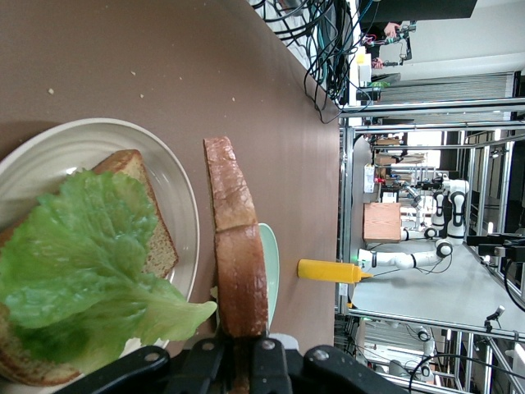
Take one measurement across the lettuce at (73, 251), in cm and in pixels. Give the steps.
Actual span ~ 10.0 cm
Edge pixels: (41, 196), (126, 340)
Apparent span = sqrt((126 - 41)**2 + (340 - 196)**2) = 167 px
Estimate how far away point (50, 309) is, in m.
0.157
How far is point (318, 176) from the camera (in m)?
1.024
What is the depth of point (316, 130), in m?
0.971
